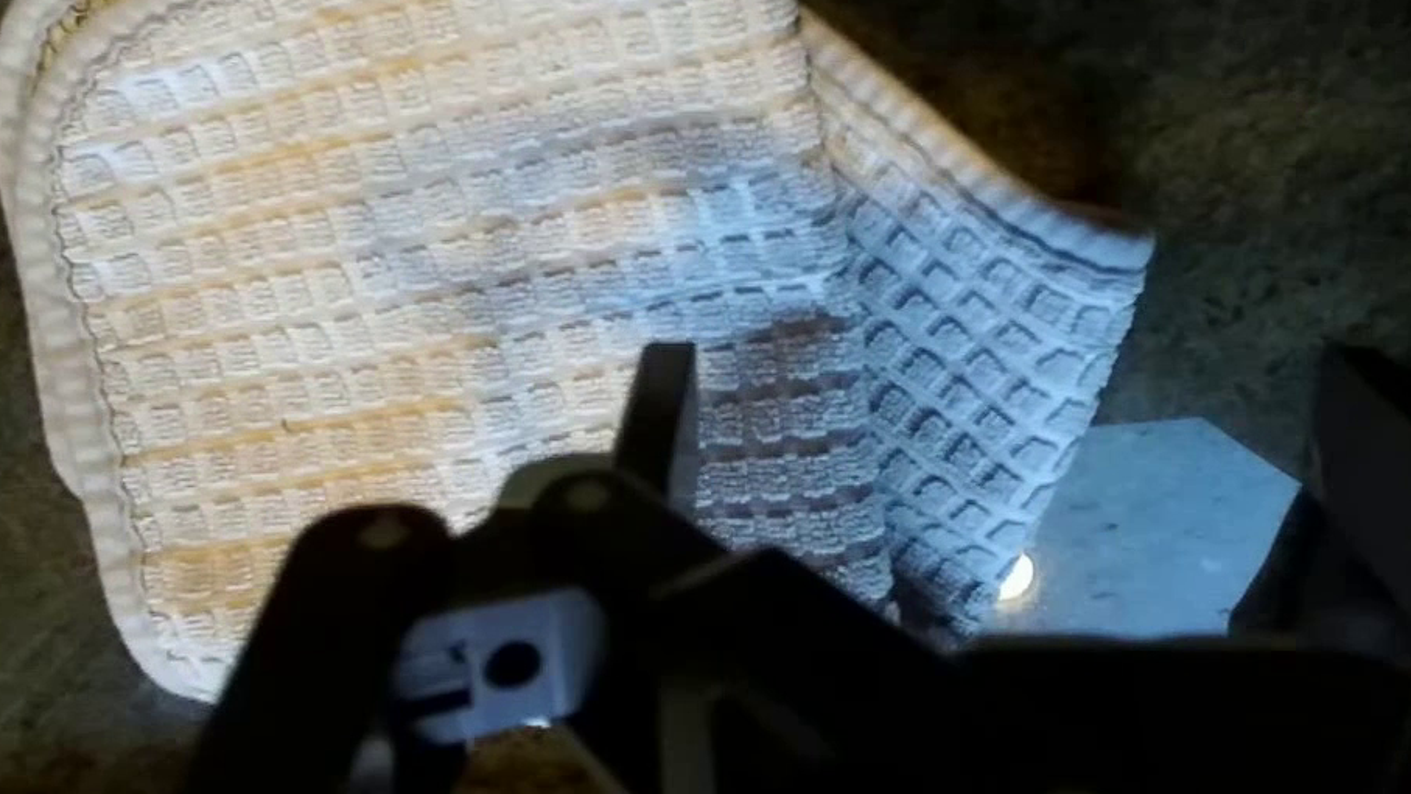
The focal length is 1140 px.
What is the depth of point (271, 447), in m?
0.29
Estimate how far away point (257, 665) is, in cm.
9.1
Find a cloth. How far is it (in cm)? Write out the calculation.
Position in the image: (445, 234)
Opposite edges: (31, 357), (1028, 187)
Apparent size = √((1028 − 31)² + (357 − 187)²) = 1011 px
True size ≈ 25.1 cm
Depth = focal length × true size / apparent size = 1140 × 25.1 / 1011 = 28.3 cm
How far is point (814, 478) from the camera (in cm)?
27.1
